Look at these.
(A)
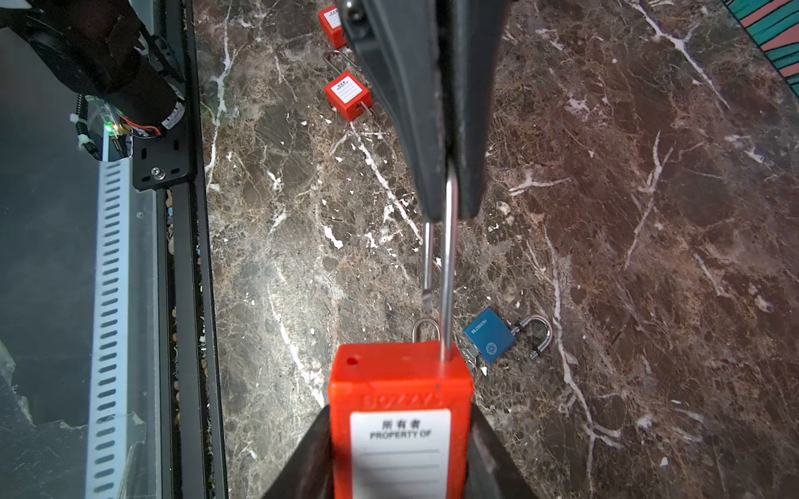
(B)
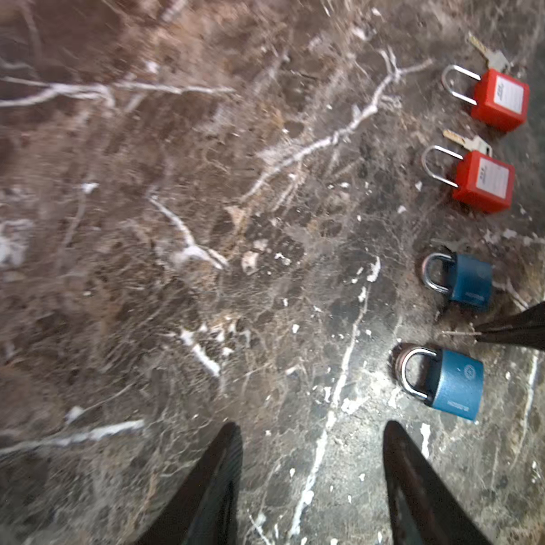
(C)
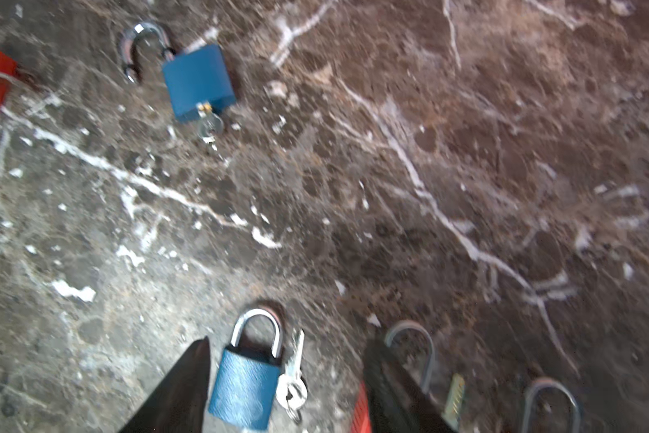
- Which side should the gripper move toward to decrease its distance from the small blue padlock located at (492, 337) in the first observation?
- right
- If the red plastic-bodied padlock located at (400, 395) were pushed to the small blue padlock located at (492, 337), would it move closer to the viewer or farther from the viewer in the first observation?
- farther
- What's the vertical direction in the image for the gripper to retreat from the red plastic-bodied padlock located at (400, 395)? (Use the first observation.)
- down
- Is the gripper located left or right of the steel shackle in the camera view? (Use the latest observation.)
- right
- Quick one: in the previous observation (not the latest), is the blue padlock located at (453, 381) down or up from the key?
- down
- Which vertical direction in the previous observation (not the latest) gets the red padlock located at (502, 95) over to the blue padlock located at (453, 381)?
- down
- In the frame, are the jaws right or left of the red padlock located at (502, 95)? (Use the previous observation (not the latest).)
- left
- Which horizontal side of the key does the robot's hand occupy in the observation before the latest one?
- left
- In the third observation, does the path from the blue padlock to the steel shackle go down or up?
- up
